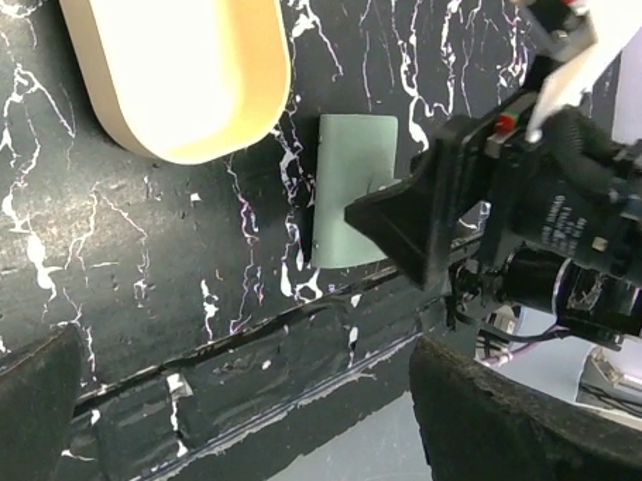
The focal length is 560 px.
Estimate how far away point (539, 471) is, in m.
0.080
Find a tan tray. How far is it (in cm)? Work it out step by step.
Location: (170, 4)
Edge pixels: (77, 51), (279, 12)
Size in the image = √((279 - 77)² + (51 - 12)²) = 206 px
Physical size ≈ 10.6 cm
Depth = focal length · physical size / size in the image = 560 · 10.6 / 206 = 28.8 cm
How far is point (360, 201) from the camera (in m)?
0.339
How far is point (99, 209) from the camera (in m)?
0.296
